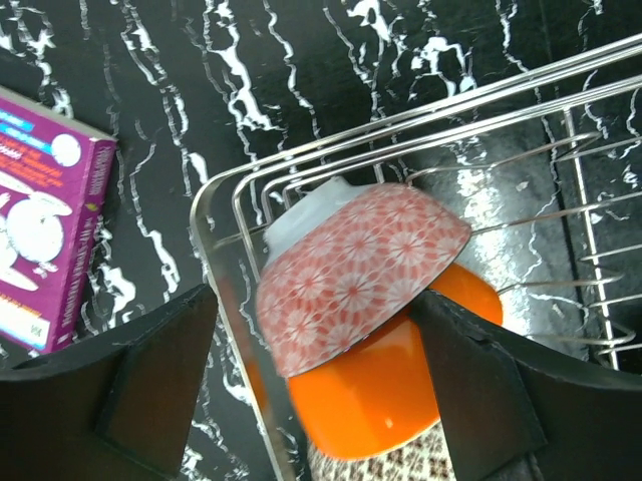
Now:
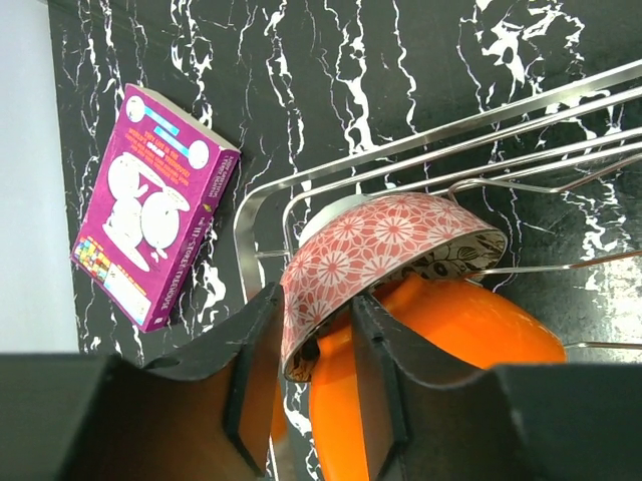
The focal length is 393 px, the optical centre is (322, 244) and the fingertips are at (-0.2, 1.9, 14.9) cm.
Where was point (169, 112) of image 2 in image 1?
[12, 105]
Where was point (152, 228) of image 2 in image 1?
[28, 242]
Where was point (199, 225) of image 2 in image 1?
[86, 228]
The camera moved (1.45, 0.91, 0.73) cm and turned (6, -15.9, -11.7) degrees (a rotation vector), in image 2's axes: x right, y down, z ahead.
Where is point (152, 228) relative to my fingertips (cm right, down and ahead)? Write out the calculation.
In image 1: (28, 242)
Lens distortion: small, but the parallax is too slight for a reliable depth
Depth by eye ≈ 35.7 cm
Right of the camera = (x - centre x) × depth / focal length = (152 - 322) × 35.7 / 393 = -15.4 cm
Down from the camera = (y - centre y) × depth / focal length = (228 - 244) × 35.7 / 393 = -1.5 cm
From the fingertips = (right, down, depth) - fingertips = (-15.4, -1.5, 35.7) - (-0.2, 1.9, 14.9) = (-15.2, -3.4, 20.8) cm
Is that point where the fingertips would close? no
